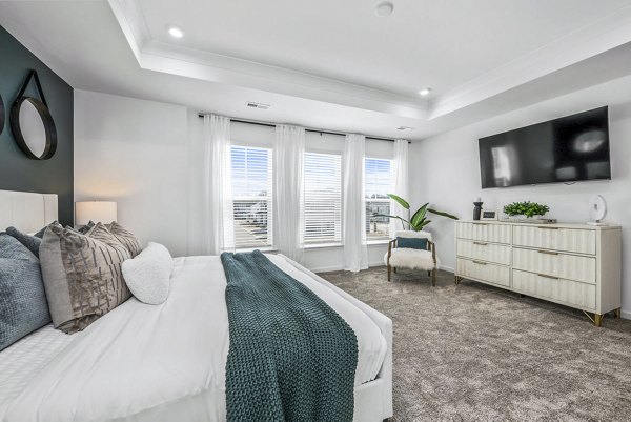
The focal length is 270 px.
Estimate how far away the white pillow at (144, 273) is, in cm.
152.1
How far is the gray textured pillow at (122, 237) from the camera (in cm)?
198.5
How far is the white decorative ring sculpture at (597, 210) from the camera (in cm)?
287.0
